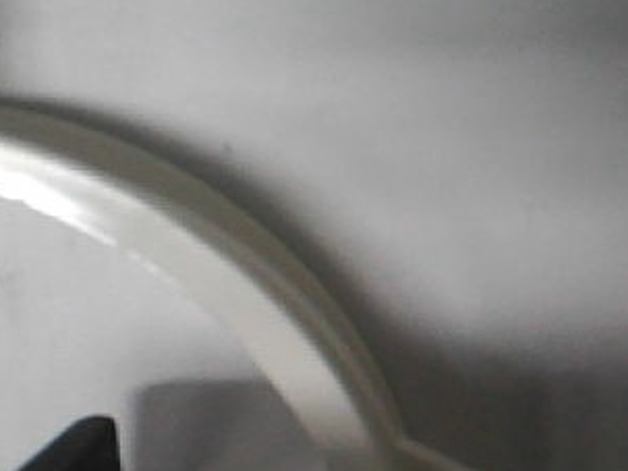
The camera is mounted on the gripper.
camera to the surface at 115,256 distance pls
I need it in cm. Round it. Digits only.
13

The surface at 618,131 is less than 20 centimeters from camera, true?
yes

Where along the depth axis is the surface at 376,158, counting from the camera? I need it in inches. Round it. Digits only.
5

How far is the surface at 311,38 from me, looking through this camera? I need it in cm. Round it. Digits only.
13

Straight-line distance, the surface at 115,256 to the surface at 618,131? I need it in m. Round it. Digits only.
0.07

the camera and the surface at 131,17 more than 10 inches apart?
no

